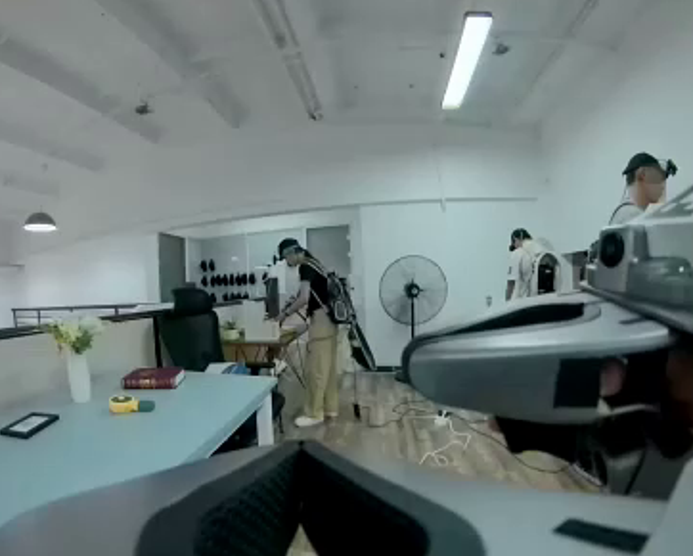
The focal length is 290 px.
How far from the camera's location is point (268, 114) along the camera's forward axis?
3.641 m

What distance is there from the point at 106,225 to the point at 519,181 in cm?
623.3

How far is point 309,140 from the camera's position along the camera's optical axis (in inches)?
145.24

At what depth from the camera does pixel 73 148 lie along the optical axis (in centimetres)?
305.5

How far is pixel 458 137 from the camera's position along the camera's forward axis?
3.598 m

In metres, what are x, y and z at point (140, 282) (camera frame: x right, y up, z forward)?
(-3.337, -0.038, 3.958)

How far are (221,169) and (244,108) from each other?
0.910 metres

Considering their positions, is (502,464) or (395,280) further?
(395,280)

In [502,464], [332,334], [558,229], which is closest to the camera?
[502,464]

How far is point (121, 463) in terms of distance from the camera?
0.421m

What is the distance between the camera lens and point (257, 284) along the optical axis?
532.4cm

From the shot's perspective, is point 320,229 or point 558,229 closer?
point 558,229

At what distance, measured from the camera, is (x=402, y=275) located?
3.508m

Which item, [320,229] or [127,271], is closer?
[127,271]

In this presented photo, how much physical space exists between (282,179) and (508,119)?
10.362ft

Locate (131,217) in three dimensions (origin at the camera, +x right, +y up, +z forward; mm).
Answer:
(-3362, 1028, 3750)

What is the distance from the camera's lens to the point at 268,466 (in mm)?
79

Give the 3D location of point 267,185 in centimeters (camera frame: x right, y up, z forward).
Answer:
(-103.7, 126.5, 368.5)

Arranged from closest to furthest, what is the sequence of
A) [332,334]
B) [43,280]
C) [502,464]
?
[502,464]
[332,334]
[43,280]

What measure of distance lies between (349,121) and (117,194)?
150.50 inches

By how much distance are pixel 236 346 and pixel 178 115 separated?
133.50 inches

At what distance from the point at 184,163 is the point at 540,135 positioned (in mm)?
5006

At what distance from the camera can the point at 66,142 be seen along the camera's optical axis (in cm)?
285.1
